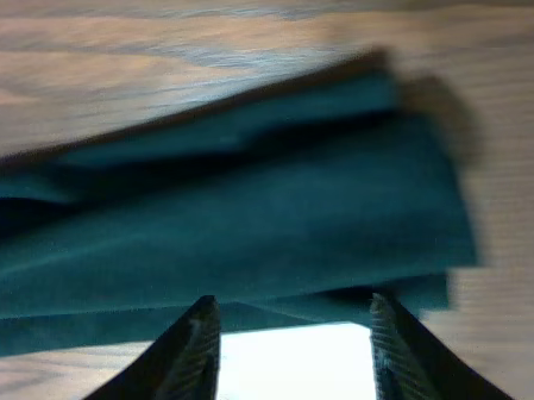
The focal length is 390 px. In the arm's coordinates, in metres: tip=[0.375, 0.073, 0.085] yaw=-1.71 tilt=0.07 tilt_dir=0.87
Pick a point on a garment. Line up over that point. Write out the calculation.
Garment: pixel (274, 201)
Spot straight below the gripper: (303, 194)
Gap right in the picture ≈ -0.014 m
Gap up in the picture ≈ -0.004 m
Picture right, in the arm's axes = (cos(yaw), sin(yaw)) = (cos(-1.71), sin(-1.71)) = (-0.139, -0.990)
Picture up, in the arm's axes = (-sin(yaw), cos(yaw)) = (0.990, -0.139)
Move = gap right * picture right + gap up * picture up = -0.014 * (-0.139, -0.990) + (-0.004) * (0.990, -0.139) = (-0.002, 0.014) m
Goal = tip + move = (0.375, 0.073) + (-0.002, 0.014) = (0.373, 0.087) m
Length of the move = sqrt((-0.002)^2 + 0.014^2) = 0.014 m
Lined up before the move (within 0.02 m)? 0.014 < 0.02, so yes
